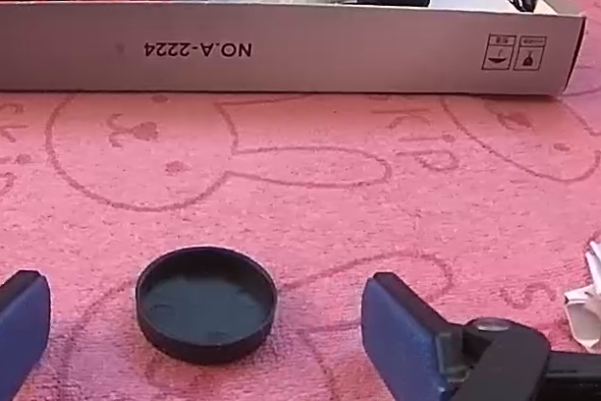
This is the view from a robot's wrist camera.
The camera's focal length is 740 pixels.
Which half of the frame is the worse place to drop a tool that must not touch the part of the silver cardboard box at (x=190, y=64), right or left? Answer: left
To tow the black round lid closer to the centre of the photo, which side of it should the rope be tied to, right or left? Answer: right
